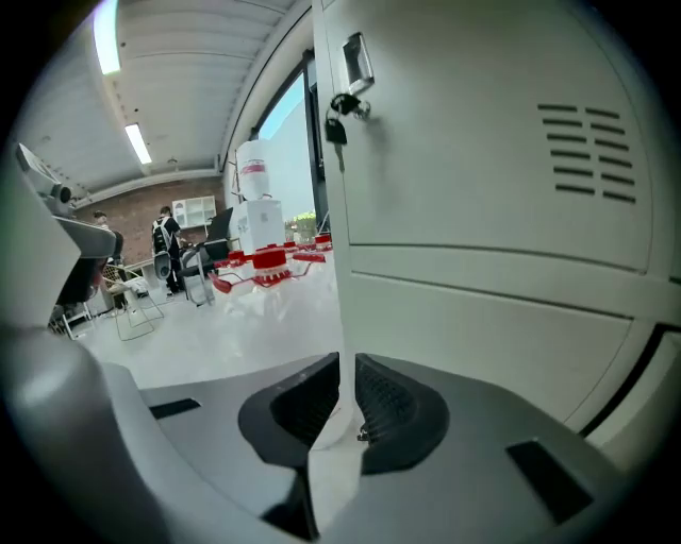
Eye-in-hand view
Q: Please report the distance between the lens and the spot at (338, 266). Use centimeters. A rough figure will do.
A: The depth is 22 centimeters.
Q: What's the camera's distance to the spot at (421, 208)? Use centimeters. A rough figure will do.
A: Somewhere near 13 centimeters.
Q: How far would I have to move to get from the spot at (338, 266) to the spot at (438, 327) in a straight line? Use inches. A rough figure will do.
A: ~6 inches
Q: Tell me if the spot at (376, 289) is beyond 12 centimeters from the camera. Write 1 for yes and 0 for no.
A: 1
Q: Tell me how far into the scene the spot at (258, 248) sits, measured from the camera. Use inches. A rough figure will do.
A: 45 inches or so.
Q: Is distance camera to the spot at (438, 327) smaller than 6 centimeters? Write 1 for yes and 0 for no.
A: 0
